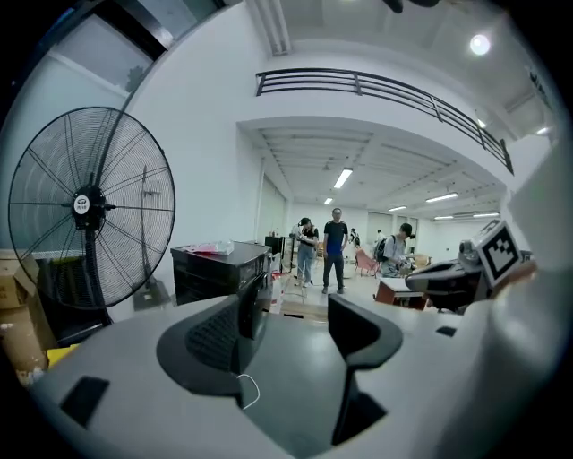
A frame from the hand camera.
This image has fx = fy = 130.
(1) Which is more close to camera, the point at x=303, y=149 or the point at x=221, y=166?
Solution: the point at x=221, y=166
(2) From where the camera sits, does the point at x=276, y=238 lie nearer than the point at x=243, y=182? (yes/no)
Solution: no
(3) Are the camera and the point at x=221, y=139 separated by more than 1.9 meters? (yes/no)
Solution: no
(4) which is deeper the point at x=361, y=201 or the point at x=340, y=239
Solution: the point at x=361, y=201
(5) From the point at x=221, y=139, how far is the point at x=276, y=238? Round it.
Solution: roughly 2.4 meters
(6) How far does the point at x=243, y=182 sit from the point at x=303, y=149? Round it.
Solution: roughly 1.4 meters
